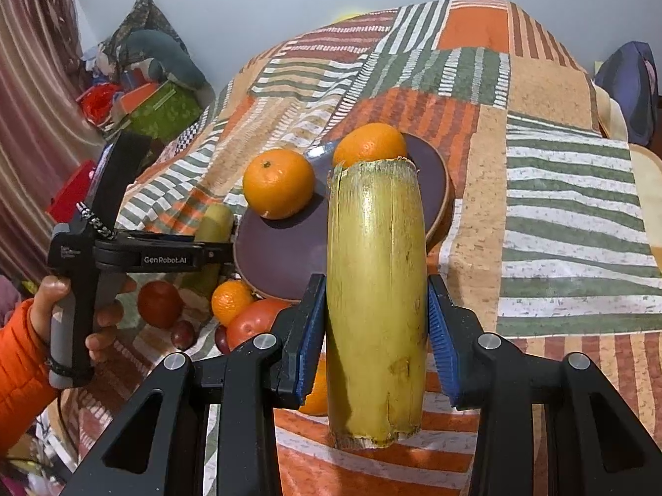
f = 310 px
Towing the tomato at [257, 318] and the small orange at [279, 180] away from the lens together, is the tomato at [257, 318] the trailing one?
Yes
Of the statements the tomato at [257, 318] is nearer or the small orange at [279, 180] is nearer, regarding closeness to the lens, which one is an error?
The small orange is nearer
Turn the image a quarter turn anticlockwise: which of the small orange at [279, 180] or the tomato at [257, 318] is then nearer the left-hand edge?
The small orange
